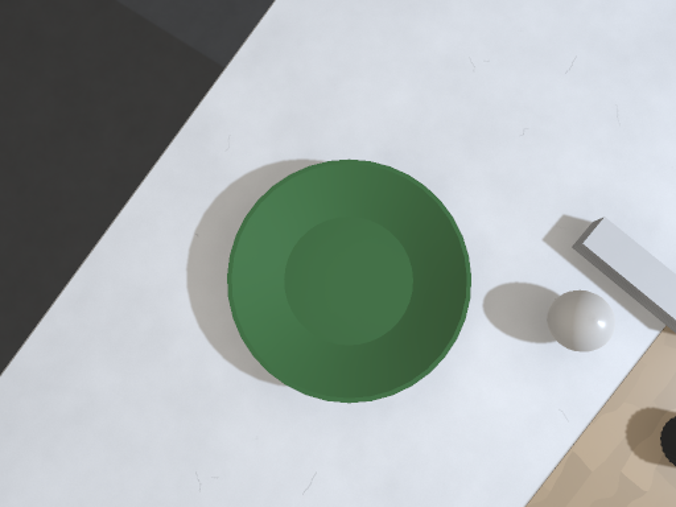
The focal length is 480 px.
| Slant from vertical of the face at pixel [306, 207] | 57° |
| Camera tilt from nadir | 8° |
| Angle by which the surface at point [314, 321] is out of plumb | 90° |
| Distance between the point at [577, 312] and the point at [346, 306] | 146 mm |
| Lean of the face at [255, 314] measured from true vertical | 53° |
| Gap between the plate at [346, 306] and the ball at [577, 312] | 54 mm |
